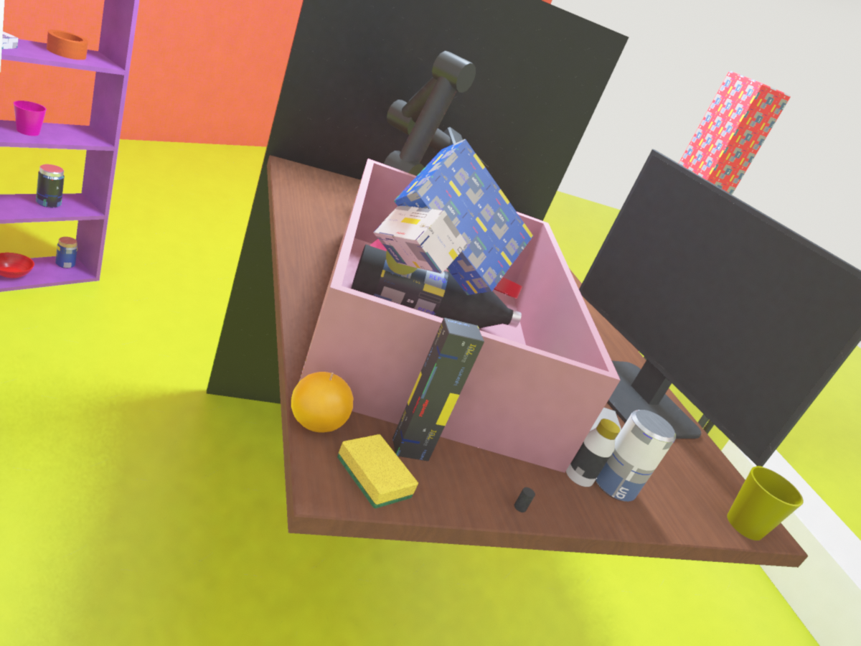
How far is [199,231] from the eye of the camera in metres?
2.901

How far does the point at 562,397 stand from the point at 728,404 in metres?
0.346

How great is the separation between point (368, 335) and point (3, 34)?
162.0 centimetres

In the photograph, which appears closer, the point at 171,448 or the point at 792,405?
the point at 792,405

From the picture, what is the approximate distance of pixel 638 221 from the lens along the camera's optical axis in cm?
126.9

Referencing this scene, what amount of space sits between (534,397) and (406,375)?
176mm

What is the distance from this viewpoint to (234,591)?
1.495m

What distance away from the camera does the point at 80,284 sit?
226.7 centimetres

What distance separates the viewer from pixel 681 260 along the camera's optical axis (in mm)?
1174

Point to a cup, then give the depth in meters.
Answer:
(760,505), 0.957 meters

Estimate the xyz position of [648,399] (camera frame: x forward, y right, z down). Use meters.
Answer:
(1.224, 0.400, 0.140)

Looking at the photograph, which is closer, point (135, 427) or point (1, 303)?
point (135, 427)

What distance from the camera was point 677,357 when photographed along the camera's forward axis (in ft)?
3.819

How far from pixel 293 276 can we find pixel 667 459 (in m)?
0.707

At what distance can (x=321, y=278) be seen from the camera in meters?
1.212

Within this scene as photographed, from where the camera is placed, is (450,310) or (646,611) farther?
(646,611)

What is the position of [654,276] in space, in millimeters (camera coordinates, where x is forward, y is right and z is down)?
(1225, 410, -85)

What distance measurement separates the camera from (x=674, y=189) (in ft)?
3.940
